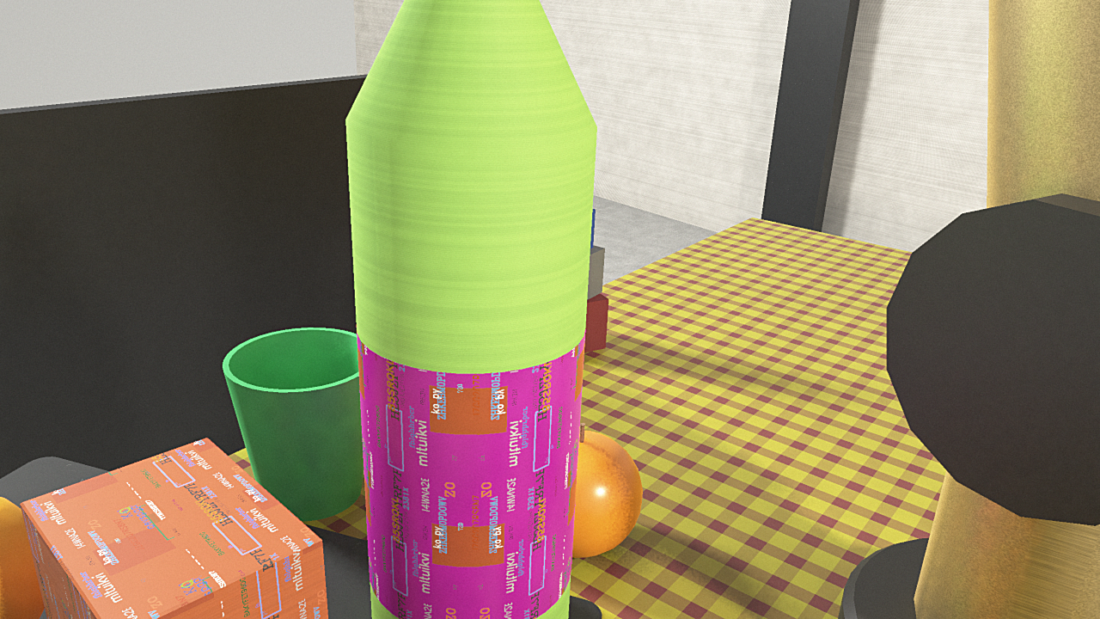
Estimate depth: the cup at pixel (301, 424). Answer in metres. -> 0.43 meters.
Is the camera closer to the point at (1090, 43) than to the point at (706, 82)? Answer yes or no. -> Yes.
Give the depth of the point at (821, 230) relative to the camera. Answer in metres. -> 3.12 meters.
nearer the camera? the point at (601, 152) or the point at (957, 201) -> The point at (957, 201).
